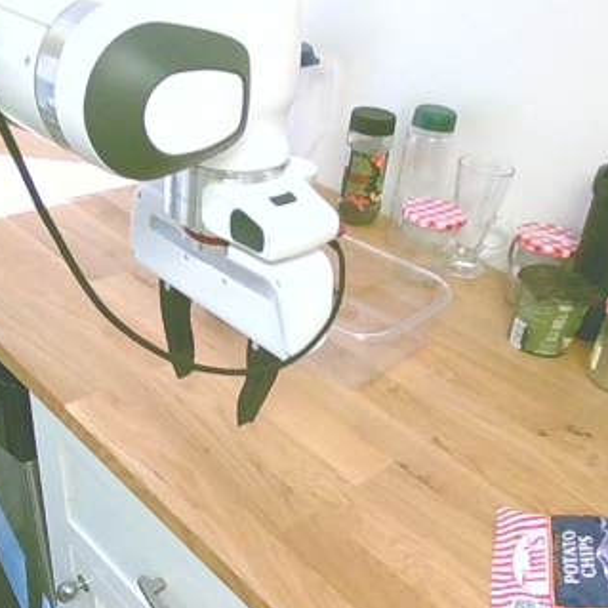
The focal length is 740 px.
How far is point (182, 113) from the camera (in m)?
0.405
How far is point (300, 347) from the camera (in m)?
0.527
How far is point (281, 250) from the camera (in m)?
0.482
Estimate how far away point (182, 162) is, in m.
0.423
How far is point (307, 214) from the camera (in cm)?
50.0
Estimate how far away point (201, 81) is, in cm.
40.3
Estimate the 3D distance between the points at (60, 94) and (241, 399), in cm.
27.7
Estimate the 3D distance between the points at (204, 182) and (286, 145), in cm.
6.3
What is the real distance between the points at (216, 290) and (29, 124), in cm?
17.5
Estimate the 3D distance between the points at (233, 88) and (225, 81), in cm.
0.8
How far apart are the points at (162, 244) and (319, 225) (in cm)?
15.3
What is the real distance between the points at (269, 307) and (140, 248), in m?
0.155
